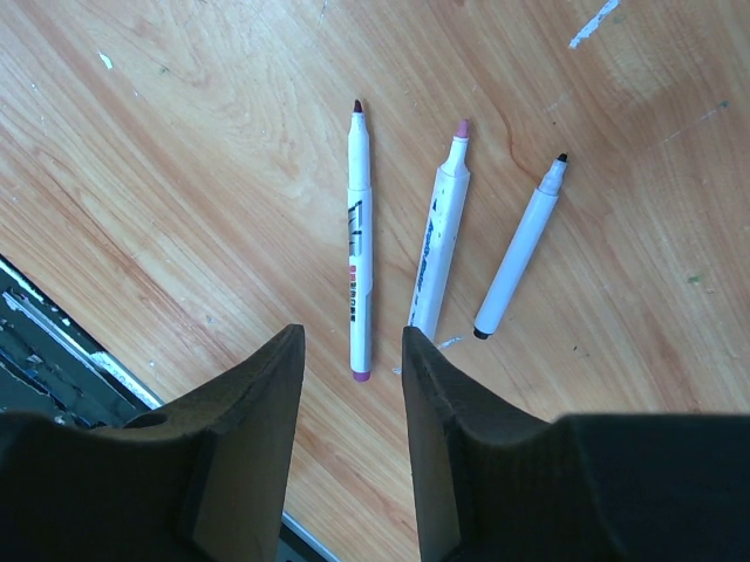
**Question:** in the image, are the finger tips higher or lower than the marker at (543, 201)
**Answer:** lower

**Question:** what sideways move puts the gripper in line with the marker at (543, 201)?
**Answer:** 7.0 centimetres right

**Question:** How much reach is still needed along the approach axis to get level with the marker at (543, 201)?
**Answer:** approx. 5.0 centimetres

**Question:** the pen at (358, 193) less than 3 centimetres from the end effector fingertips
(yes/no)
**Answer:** no

